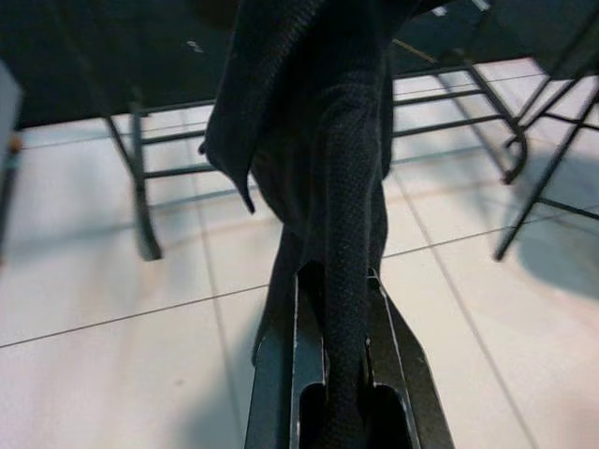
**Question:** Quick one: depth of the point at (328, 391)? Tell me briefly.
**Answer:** From where the picture was taken, the point at (328, 391) is about 6.4 cm away.

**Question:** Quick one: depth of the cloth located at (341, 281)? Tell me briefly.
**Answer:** From where the picture was taken, the cloth located at (341, 281) is about 7.1 cm away.

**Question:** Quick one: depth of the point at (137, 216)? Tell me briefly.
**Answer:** From where the picture was taken, the point at (137, 216) is about 84.2 cm away.

